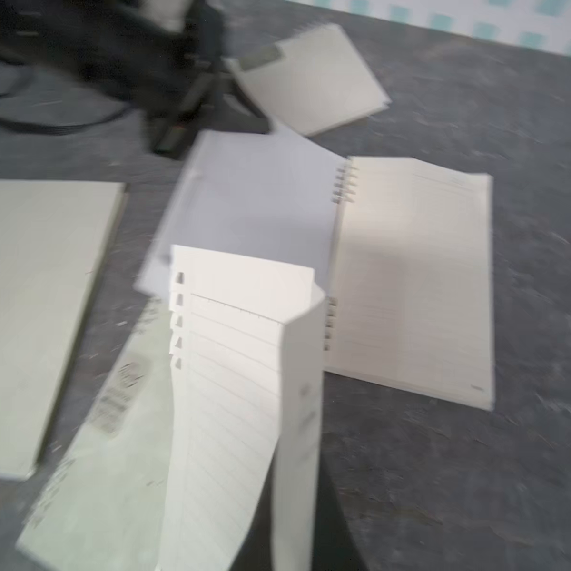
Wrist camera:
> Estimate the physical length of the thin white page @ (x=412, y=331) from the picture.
Around 22.9 centimeters long.
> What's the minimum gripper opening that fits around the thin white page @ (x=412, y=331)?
I'd estimate 14.8 centimeters.
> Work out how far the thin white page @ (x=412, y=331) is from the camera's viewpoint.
It's 28.8 centimeters away.
